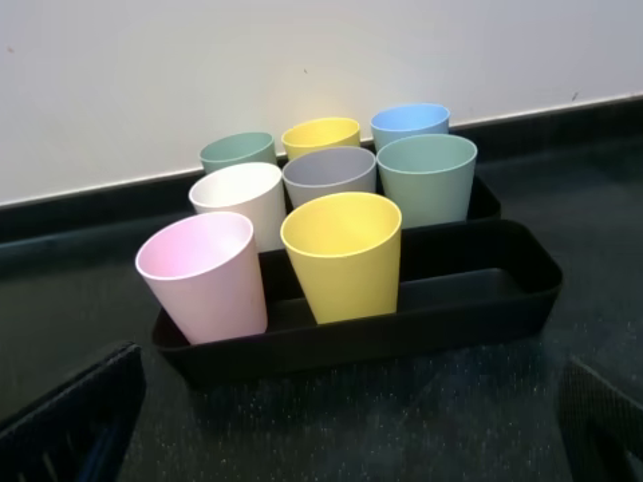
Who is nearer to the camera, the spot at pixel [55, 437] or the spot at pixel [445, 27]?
the spot at pixel [55, 437]
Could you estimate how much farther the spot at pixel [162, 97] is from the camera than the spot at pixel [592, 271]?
about 6.1 in
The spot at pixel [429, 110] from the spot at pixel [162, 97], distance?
about 11.5 in
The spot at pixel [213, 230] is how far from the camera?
about 12.6 in
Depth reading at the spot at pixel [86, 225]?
about 21.3 in
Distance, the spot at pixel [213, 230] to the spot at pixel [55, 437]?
about 10.1 in
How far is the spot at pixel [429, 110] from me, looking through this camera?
about 17.0 in
